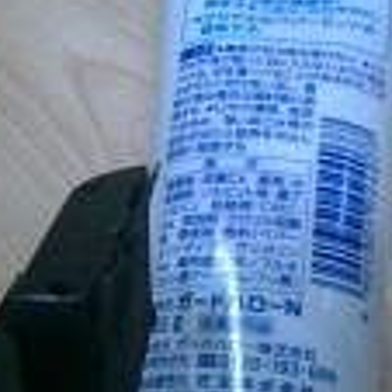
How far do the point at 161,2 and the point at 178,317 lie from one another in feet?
0.279

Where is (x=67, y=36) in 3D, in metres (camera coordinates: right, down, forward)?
(-0.029, -0.037, 0.175)

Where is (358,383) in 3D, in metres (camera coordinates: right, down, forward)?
(0.026, 0.029, 0.118)

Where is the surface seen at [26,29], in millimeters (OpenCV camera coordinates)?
(-39, -39, 177)

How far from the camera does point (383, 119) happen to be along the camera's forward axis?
13.7 centimetres

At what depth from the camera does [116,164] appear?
0.165 metres

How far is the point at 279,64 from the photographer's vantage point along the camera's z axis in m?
0.138

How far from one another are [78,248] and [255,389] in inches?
1.75

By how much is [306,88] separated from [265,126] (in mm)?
11

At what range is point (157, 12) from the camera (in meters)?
0.175

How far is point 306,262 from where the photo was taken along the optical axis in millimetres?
120

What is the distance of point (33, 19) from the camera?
0.178 m

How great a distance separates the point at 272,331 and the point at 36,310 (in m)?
0.052

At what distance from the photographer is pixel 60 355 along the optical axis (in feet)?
0.238

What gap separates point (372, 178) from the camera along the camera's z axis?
13.1 centimetres

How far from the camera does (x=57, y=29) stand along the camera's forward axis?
176 mm
